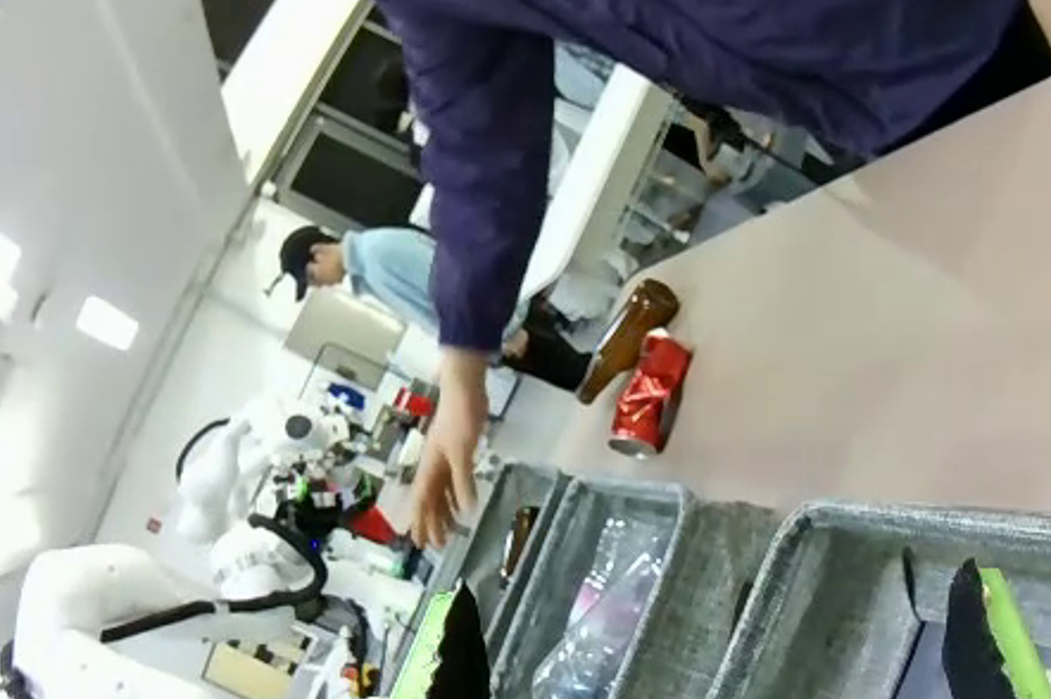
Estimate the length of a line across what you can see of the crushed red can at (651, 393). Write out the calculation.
True size ≈ 12.3 cm
Edge pixels: (631, 454), (670, 337)
Apparent size = √((670 - 631)² + (454 - 337)²) = 123 px
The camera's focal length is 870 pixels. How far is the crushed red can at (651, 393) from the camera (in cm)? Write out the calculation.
Depth = focal length · true size / apparent size = 870 · 12.3 / 123 = 87.0 cm
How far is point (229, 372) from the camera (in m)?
5.809
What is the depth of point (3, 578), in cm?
385.0
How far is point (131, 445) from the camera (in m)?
5.481
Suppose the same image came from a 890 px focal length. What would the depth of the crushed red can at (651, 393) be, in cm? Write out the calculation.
Depth = focal length · true size / apparent size = 890 · 12.3 / 123 = 89.0 cm
